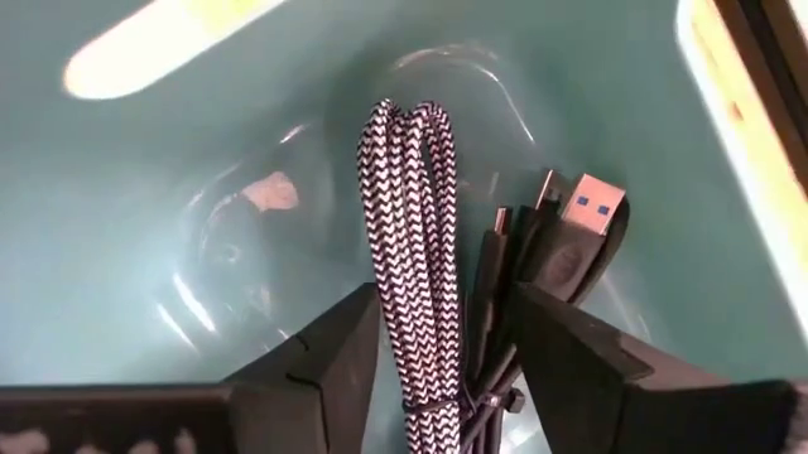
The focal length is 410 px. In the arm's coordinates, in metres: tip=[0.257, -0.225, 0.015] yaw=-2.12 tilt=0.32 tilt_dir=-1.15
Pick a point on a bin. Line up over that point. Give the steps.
Bin: pixel (164, 279)
Going straight down, the gripper lands at: (450, 294)
Error right in the picture ≈ -0.078 m
Error up in the picture ≈ 0.003 m
Picture right, in the arm's axes = (cos(yaw), sin(yaw)) = (cos(-2.12), sin(-2.12)) = (-0.522, -0.853)
Picture up, in the arm's axes = (-sin(yaw), cos(yaw)) = (0.853, -0.522)
Move = error right · picture right + error up · picture up = -0.078 · (-0.522, -0.853) + 0.003 · (0.853, -0.522) = (0.043, 0.065) m
Goal = tip + move = (0.257, -0.225) + (0.043, 0.065) = (0.300, -0.160) m
Length of the move = √(0.043² + 0.065²) = 0.078 m
Lined up already (within 0.02 m)? 0.078 ≥ 0.02, so no
